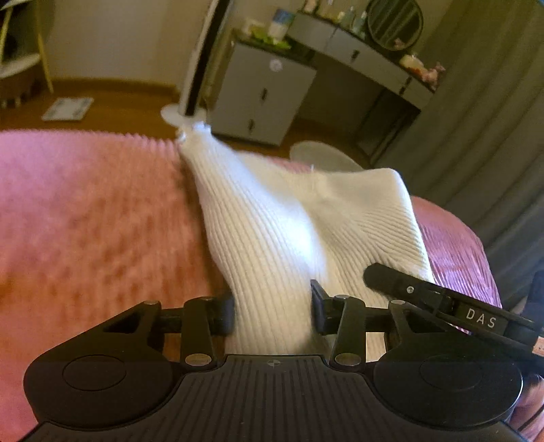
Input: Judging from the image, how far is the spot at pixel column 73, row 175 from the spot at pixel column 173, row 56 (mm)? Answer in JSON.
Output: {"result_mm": 1443}
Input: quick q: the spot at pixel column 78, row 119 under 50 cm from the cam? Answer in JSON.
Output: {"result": false}
